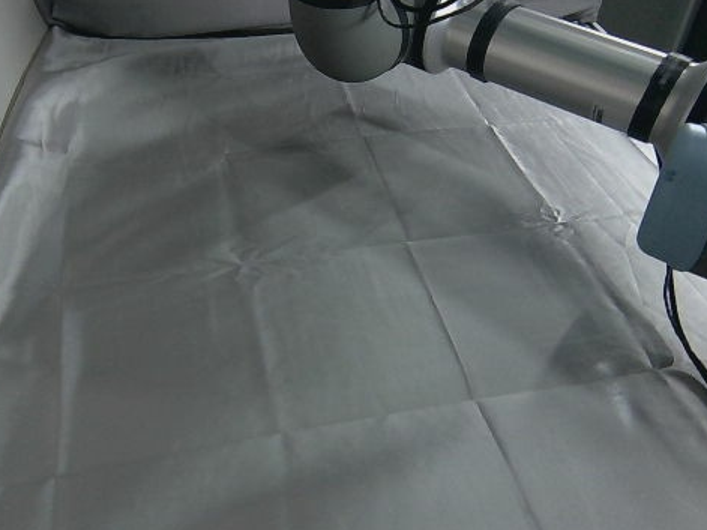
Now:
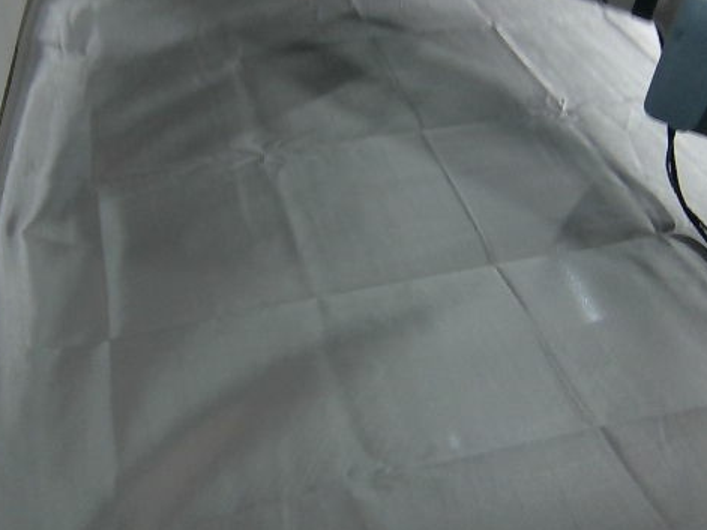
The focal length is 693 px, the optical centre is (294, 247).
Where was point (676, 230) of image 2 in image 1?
[674, 365]
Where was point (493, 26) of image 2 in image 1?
[489, 126]
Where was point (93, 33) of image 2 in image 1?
[79, 128]
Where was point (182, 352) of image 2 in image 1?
[130, 496]
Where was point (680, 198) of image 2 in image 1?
[679, 332]
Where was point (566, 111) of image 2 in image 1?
[561, 224]
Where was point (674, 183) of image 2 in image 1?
[672, 315]
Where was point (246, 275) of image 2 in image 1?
[209, 406]
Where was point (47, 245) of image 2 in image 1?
[1, 366]
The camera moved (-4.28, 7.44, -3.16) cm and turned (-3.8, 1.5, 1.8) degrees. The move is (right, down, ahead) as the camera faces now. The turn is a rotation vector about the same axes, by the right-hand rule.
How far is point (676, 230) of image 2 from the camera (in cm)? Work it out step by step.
Same point in image 1: (674, 365)
Lens distortion: small
Corrected for the turn = (674, 365) rotated by (3.8, -1.5, -1.8) degrees = (650, 305)
Parallax in y = 305 - 230 = 75 px
Pixels from centre = 305 - 247 = 58 px
Depth = (focal length * move down - pixels from centre * move ahead) / parallax = (693 * 7.44 - 58 * (-3.16)) / 75 = (5155.92 - (-183.28)) / 75 = 5339.2 / 75 = 71.2 cm
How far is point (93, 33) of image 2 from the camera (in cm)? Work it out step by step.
Same point in image 1: (79, 128)
Lens distortion: small
Corrected for the turn = (79, 128) rotated by (3.8, -1.5, -1.8) degrees = (51, 86)
Parallax in y = 86 - 33 = 53 px
Pixels from centre = 86 - 247 = -161 px
Depth = (focal length * move down - pixels from centre * move ahead) / parallax = (693 * 7.44 - (-161) * (-3.16)) / 53 = (5155.92 - 508.76) / 53 = 4647.16 / 53 = 87.7 cm
